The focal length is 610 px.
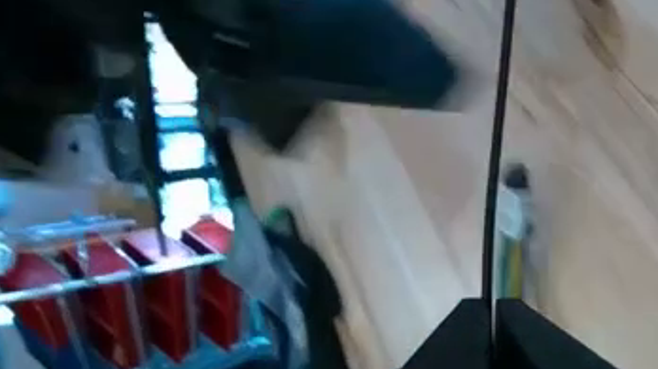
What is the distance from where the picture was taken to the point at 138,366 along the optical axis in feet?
13.025

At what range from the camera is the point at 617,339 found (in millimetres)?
168

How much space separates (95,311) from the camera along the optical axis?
397.2 centimetres

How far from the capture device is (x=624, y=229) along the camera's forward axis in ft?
0.526

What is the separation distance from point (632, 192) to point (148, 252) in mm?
4019

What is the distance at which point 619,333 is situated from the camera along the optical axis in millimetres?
167

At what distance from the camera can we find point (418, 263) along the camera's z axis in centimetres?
29.5

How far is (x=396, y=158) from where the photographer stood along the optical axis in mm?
301

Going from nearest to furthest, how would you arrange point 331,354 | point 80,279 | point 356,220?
point 356,220, point 331,354, point 80,279

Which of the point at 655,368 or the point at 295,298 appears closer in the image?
the point at 655,368

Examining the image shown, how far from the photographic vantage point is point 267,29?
0.190m

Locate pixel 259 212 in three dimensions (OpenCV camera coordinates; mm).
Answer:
(-65, 29, 629)

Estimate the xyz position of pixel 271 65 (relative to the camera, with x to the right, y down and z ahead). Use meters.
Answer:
(-0.015, -0.034, 0.181)

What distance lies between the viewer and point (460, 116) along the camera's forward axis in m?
0.238

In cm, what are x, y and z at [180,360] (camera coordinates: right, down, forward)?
(-91.4, 111.1, 400.1)

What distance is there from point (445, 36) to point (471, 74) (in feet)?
0.077

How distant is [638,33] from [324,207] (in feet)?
0.971

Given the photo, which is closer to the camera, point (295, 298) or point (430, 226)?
point (430, 226)

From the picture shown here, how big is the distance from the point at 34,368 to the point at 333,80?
4.421 meters

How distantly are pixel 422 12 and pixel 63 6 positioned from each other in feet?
0.444

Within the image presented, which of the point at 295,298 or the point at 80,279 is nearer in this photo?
the point at 295,298

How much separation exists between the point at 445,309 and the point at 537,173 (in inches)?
4.00

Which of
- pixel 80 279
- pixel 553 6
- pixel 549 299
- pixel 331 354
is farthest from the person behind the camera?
pixel 80 279
